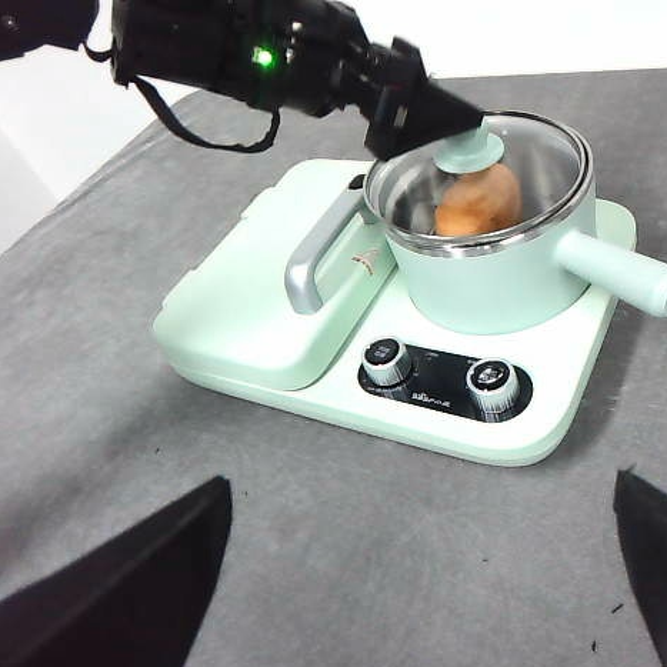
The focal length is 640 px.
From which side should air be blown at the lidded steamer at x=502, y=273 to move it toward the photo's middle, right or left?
right
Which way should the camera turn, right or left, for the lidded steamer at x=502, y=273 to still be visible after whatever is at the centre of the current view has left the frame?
right
